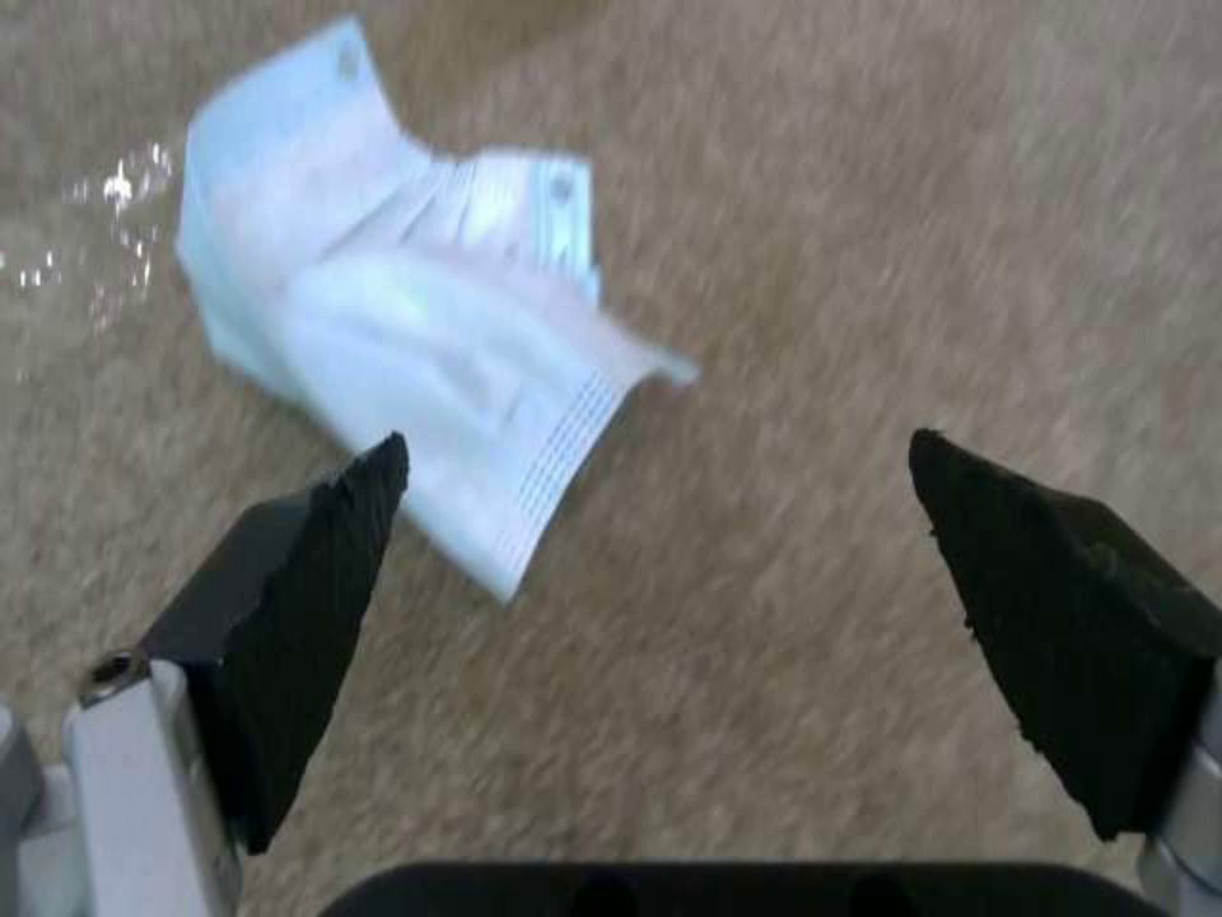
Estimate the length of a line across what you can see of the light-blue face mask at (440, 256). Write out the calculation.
Actual size ≈ 8.9 cm
Opposite edges: (306, 411), (530, 153)
Apparent size = √((530 - 306)² + (411 - 153)²) = 342 px
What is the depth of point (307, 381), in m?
0.136
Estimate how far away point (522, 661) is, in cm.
14.2
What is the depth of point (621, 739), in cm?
13.8
